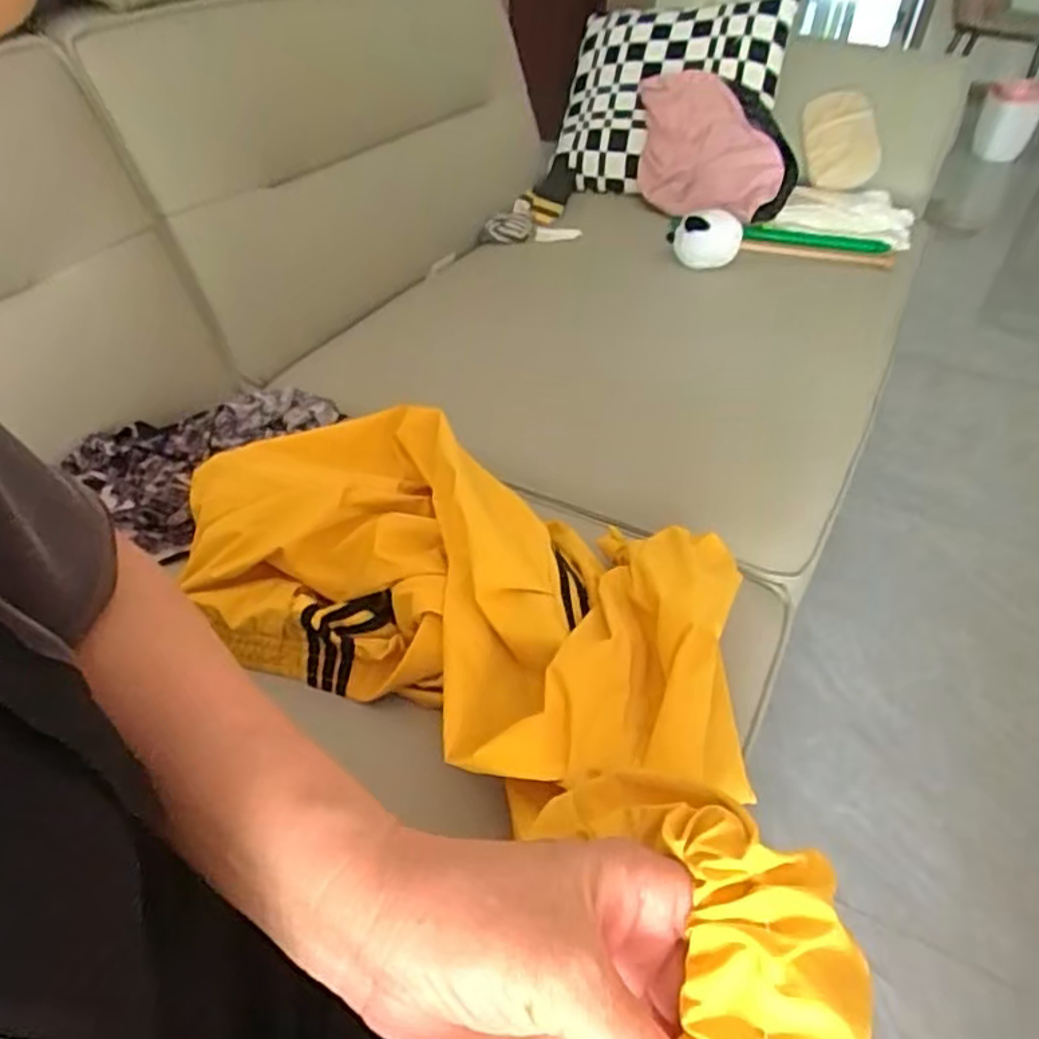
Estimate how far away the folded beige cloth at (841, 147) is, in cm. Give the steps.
Edges: (841, 90), (841, 191)
Actual size ≈ 18.8 cm
Size in the image = 191 − 90 = 101 px
Focal length ≈ 750 px
Distance from the camera = focal length × actual size / size in the image = 750 × 18.8 / 101 = 139.6 cm
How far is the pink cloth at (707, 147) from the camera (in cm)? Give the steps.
Edges: (637, 169), (798, 169)
Actual size ≈ 29.3 cm
Size in the image = 798 − 637 = 161 px
Distance from the camera = focal length × actual size / size in the image = 750 × 29.3 / 161 = 136.5 cm
